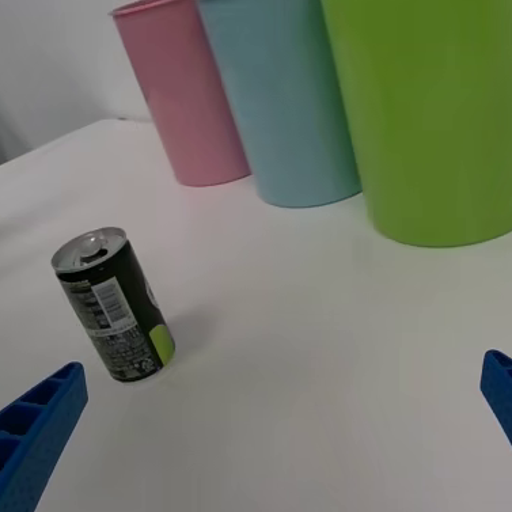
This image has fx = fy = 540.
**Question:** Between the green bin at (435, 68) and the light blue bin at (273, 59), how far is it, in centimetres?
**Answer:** 16.6

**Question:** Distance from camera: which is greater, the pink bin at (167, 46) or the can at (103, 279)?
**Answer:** pink bin

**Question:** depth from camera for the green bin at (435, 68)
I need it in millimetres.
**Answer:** 367

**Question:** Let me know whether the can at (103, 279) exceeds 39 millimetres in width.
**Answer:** yes

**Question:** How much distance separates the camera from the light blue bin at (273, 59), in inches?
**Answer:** 19.0

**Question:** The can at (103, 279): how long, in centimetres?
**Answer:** 11.1

